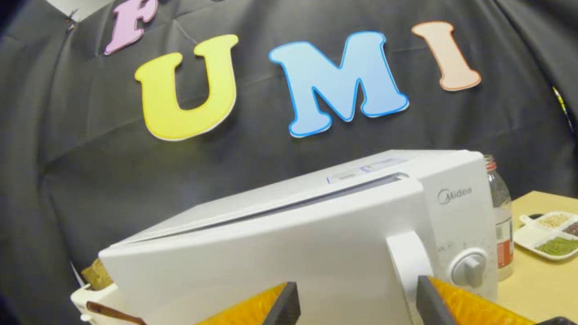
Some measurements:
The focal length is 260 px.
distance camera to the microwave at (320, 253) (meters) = 0.17
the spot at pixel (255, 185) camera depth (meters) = 0.66
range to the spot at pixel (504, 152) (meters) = 0.61
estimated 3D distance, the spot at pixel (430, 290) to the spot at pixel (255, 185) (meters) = 0.58
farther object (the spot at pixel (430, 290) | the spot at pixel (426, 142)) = spot at pixel (426, 142)
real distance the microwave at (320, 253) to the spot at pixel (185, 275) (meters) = 0.12
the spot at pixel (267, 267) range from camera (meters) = 0.18
